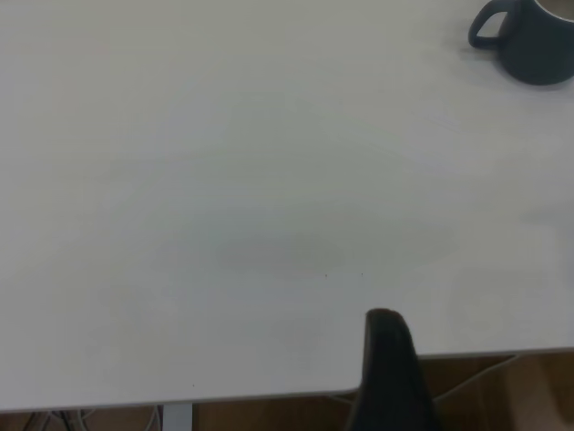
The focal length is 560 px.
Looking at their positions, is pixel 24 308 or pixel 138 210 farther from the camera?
pixel 138 210

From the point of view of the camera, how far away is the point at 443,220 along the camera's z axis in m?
0.500

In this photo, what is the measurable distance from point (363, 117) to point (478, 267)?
0.597 ft

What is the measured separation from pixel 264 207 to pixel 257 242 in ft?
0.117

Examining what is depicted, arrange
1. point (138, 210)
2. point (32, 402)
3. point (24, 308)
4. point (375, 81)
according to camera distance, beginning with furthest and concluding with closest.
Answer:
point (375, 81) > point (138, 210) > point (24, 308) > point (32, 402)

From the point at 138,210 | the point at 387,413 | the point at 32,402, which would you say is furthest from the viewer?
the point at 138,210

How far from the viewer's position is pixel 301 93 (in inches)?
22.19

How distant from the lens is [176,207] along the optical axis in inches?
19.97

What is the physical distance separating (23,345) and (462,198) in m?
0.395

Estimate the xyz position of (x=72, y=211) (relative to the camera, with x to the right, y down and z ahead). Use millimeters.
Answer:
(-192, -3, 506)

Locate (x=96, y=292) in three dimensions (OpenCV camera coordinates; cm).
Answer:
(-16.0, 6.5, 47.3)

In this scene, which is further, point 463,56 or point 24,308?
point 463,56

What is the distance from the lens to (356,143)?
0.537 metres

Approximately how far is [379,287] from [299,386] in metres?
0.107

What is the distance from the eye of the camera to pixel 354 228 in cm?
49.7

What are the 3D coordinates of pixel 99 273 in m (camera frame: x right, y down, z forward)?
(-0.160, 0.050, 0.480)

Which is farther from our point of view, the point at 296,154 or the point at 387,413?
the point at 296,154

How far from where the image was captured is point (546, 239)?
1.612 ft

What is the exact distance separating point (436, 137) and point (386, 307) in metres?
0.180

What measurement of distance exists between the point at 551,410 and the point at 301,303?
1.116 m

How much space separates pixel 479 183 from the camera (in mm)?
517

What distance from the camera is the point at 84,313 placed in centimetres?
46.4

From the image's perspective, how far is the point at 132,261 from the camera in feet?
1.590
